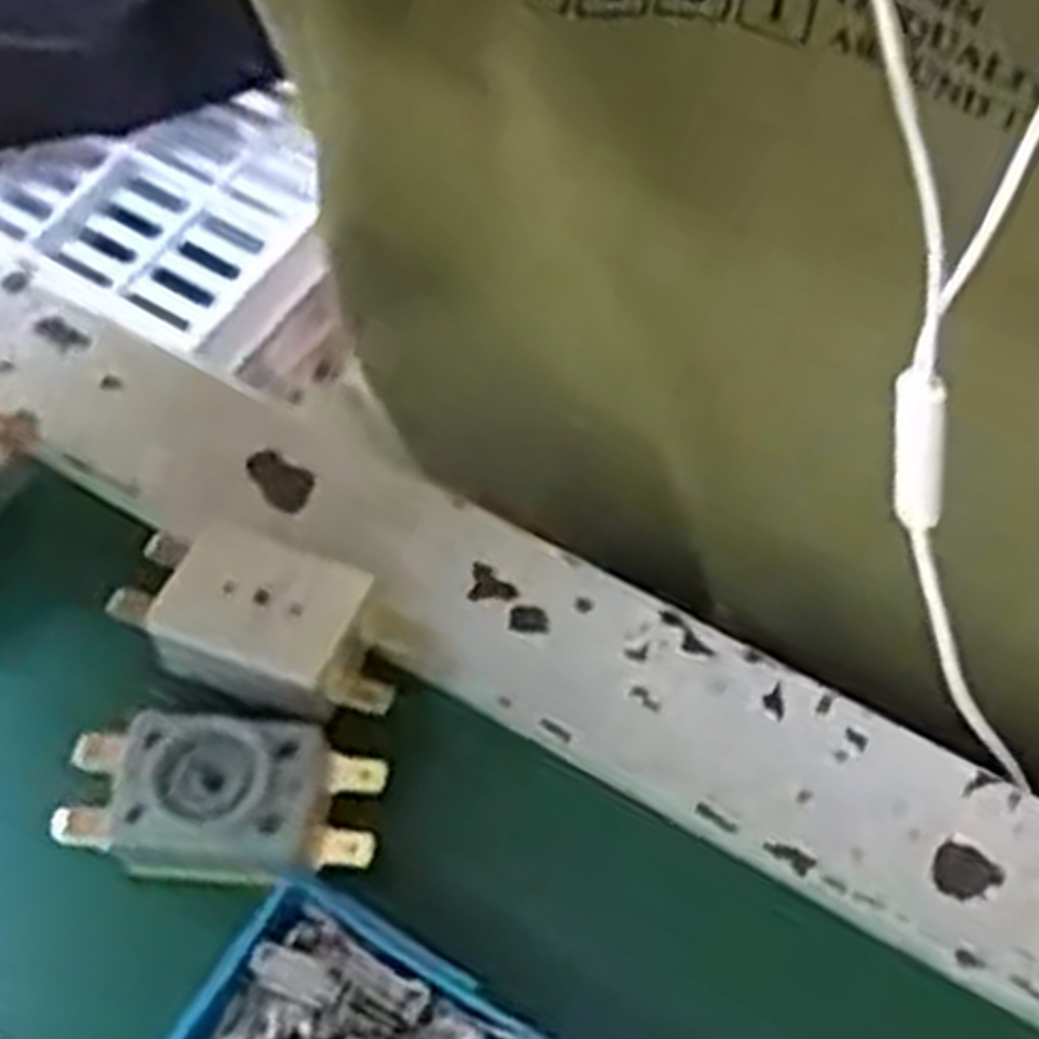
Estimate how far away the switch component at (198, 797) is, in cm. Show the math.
Edge pixels: (50, 818), (377, 845)
True size ≈ 6.2 cm
Size in the image = √((377 - 50)² + (845 - 818)²) = 328 px
Focal length ≈ 1660 px
Distance = focal length × true size / size in the image = 1660 × 6.2 / 328 = 31.4 cm
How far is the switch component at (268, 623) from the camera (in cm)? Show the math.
Edge pixels: (109, 597), (394, 697)
True size ≈ 6.0 cm
Size in the image = √((394 - 109)² + (697 - 597)²) = 302 px
Distance = focal length × true size / size in the image = 1660 × 6.0 / 302 = 33.0 cm
